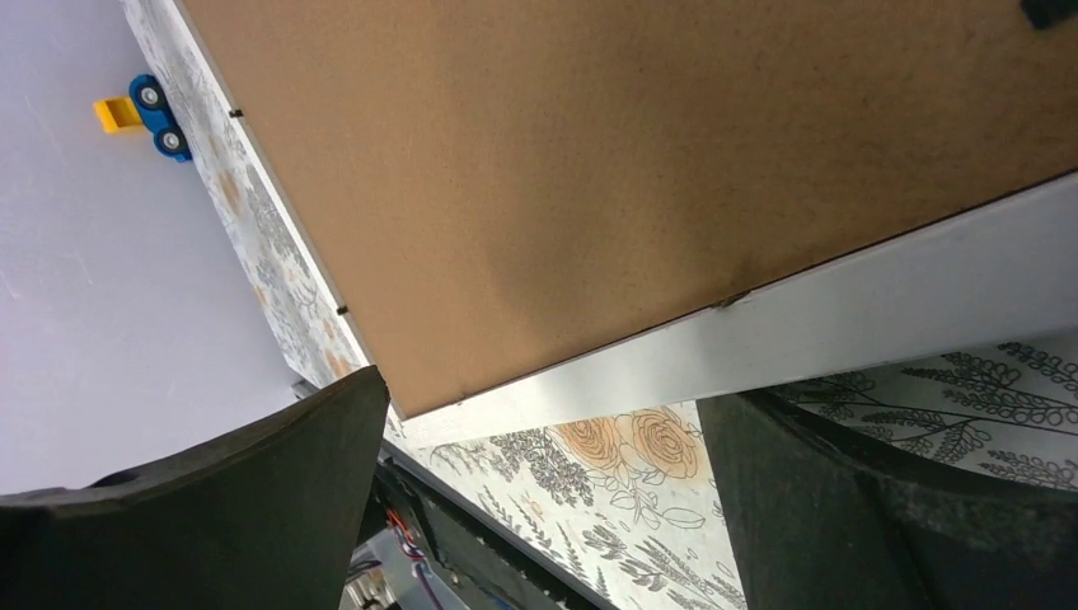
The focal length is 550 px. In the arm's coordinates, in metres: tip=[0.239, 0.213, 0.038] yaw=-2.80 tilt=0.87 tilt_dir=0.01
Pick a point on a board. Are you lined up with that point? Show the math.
Board: at (610, 164)
Spot straight below the gripper: (591, 348)
Gap right in the image ≈ -0.001 m
Gap up in the image ≈ 0.053 m
Image right, in the arm's axes = (cos(yaw), sin(yaw)) = (cos(-2.80), sin(-2.80)) = (-0.942, -0.335)
Image up, in the arm's axes = (-sin(yaw), cos(yaw)) = (0.335, -0.942)
Move = gap right × image right + gap up × image up = -0.001 × (-0.942, -0.335) + 0.053 × (0.335, -0.942) = (0.019, -0.050) m
Target = tip + move = (0.239, 0.213) + (0.019, -0.050) = (0.258, 0.163) m
Distance to move = √(0.019² + (-0.050)²) = 0.053 m
Lined up (within 0.02 m)? 0.053 ≥ 0.02, so no
